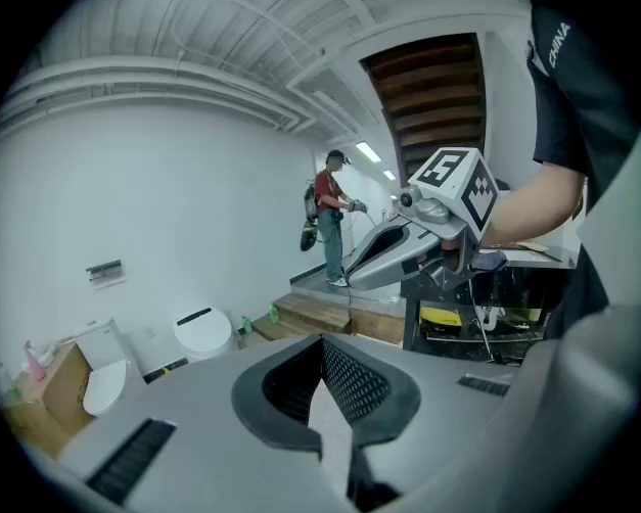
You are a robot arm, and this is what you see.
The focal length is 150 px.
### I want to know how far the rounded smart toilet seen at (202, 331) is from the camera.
0.87 m

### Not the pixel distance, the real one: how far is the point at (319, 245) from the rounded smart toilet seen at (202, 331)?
2.07 m

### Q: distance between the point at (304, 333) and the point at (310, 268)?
1.22 m

